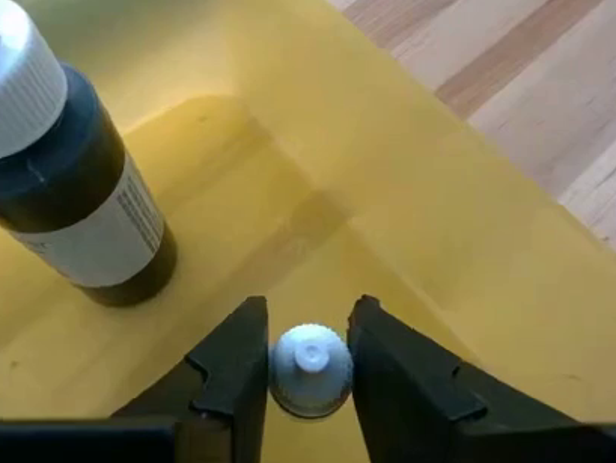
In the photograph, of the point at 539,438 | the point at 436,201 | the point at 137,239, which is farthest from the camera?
the point at 436,201

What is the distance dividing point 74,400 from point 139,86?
12.2 centimetres

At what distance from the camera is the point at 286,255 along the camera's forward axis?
0.17m

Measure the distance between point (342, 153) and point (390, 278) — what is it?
0.05 m

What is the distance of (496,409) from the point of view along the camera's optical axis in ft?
0.21

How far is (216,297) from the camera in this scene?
0.16 m

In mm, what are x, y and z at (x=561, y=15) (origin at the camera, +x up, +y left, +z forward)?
(93, -109, 220)

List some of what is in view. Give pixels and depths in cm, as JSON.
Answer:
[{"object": "dark bottle", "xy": [42, 168], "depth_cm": 9.6}, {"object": "white cap", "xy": [309, 368], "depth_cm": 8.9}]

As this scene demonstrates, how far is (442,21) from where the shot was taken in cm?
21.8

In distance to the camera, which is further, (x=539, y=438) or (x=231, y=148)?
(x=231, y=148)

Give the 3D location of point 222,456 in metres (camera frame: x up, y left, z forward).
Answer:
(-0.023, 0.009, 0.049)

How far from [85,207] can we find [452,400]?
0.09m

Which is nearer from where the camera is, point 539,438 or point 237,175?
point 539,438

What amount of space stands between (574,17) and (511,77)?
0.05 m

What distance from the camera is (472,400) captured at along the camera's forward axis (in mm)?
65

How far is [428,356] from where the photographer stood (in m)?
0.08

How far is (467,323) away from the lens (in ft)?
0.53

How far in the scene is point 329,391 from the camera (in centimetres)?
9.1
